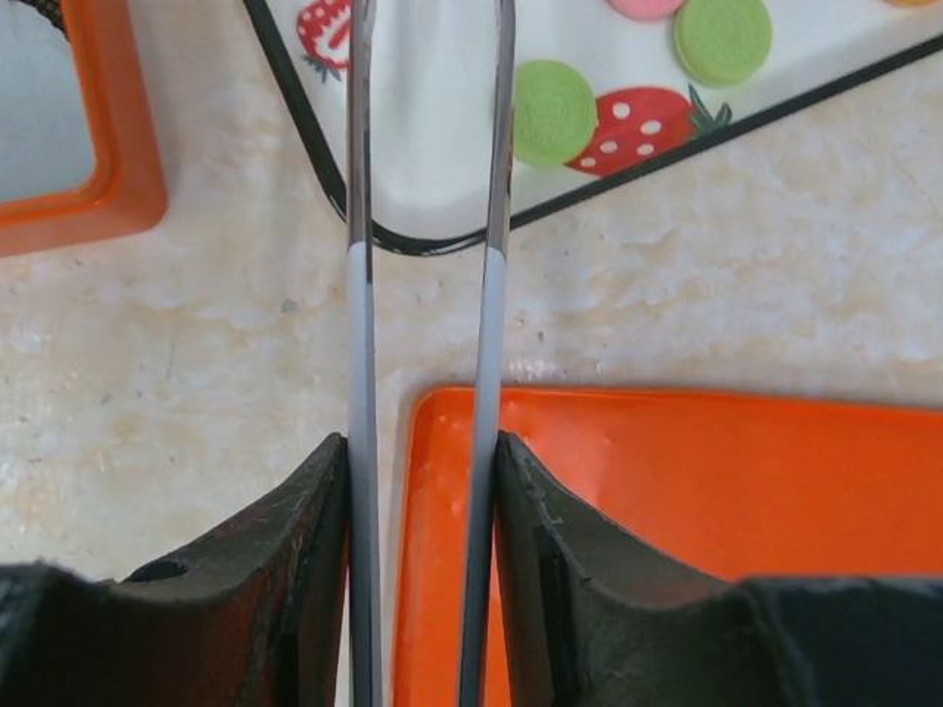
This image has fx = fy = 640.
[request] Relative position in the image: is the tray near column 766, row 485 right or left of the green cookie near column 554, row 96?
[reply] Right.
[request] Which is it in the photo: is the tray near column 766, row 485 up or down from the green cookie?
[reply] Down.
